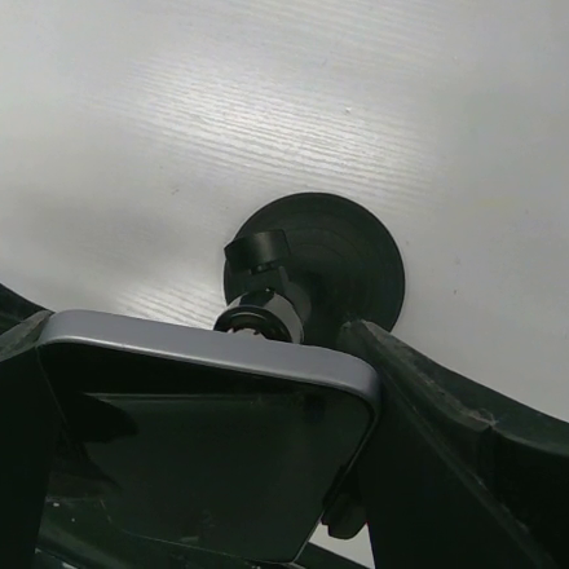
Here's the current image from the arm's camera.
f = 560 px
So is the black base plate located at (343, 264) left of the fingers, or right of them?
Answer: right
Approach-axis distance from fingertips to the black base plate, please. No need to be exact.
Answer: 0.14 m
